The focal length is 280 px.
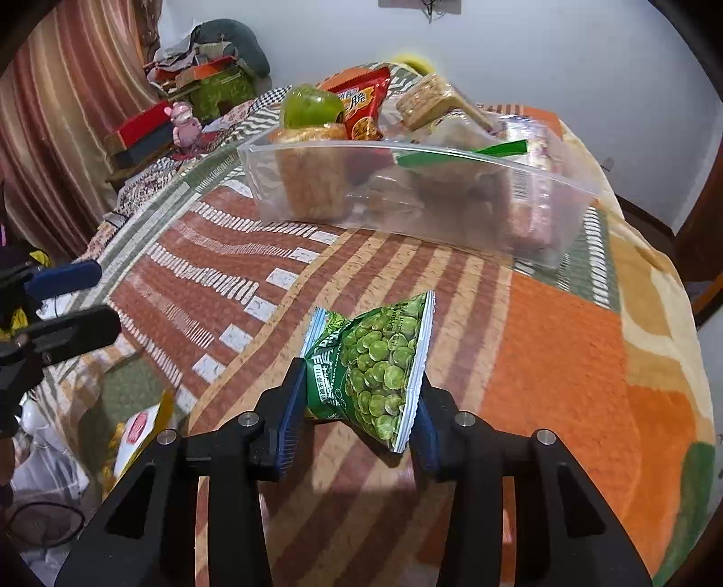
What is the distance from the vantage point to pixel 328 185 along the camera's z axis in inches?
7.05

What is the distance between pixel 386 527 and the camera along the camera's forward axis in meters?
0.080

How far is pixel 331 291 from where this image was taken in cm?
16.3

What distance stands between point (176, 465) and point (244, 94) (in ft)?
6.165

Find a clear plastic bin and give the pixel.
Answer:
[560,212]

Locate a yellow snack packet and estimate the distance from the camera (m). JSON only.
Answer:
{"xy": [135, 434], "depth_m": 0.088}

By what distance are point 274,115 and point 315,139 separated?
50.7 cm

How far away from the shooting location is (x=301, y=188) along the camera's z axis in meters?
0.189

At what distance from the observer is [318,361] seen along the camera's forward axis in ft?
0.377

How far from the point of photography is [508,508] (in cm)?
7.6

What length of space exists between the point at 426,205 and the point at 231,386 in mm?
156

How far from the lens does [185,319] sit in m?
0.175

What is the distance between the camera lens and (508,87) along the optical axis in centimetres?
96.0

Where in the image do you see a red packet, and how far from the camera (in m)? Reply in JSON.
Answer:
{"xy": [361, 106], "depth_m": 0.190}

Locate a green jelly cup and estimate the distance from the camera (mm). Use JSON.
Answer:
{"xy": [309, 106], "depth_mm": 175}

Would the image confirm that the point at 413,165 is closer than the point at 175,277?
Yes

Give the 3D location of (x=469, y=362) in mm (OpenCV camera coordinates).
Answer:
(57, 31, 127)

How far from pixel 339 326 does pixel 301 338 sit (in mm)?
28

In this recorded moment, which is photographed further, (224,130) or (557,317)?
(224,130)

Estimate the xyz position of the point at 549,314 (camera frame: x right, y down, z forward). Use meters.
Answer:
(0.121, 0.009, 0.143)

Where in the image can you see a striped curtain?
[58,118]

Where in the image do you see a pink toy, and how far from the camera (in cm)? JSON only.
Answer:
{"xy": [183, 122], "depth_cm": 74.4}

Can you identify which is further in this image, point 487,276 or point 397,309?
point 487,276
